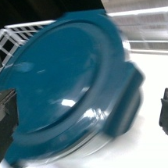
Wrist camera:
The range from the camera to the lid at column 64, row 83 is 14 centimeters.
Comparing the spot at column 56, row 103 with the spot at column 30, row 92, the object at greater depth is the spot at column 30, row 92.
Between the spot at column 16, row 5 and the spot at column 155, row 96, the one closer to the camera is the spot at column 155, row 96.
The range from the camera to the spot at column 67, row 9 is 151 centimeters.
